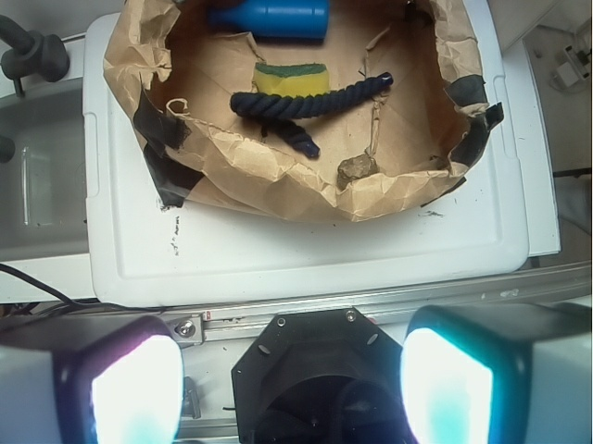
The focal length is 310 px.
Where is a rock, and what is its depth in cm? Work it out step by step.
Position in the image: (357, 168)
Edges: (337, 177), (374, 159)
Size in the image = sqrt((374 - 337)**2 + (177 - 159)**2) = 41 px
True size ~ 3.5 cm
Distance = focal length * true size / size in the image = 310 * 3.5 / 41 = 26.5 cm
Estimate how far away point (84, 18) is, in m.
0.298
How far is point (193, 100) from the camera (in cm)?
28.9
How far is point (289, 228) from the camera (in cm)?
28.7
